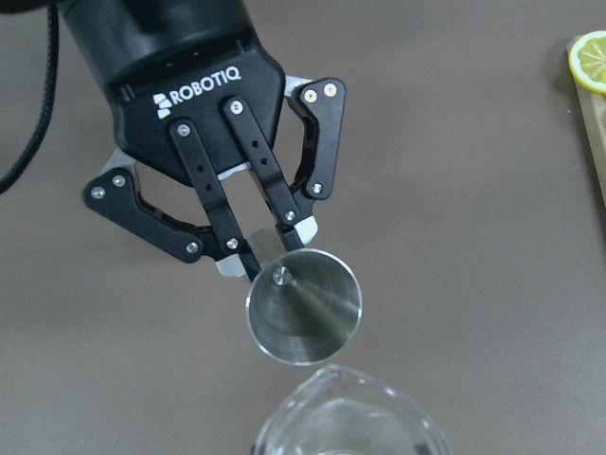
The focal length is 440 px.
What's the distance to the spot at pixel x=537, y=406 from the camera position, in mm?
The range from the camera to the spot at pixel x=537, y=406 is 356 mm.
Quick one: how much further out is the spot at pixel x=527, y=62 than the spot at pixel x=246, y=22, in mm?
Relative to the spot at pixel x=246, y=22, the spot at pixel x=527, y=62 is further back by 215 mm.
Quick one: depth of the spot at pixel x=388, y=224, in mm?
The spot at pixel x=388, y=224 sits 385 mm from the camera.
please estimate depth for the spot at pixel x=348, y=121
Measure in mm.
From where the picture was taken, the spot at pixel x=348, y=121 is about 402 mm away.
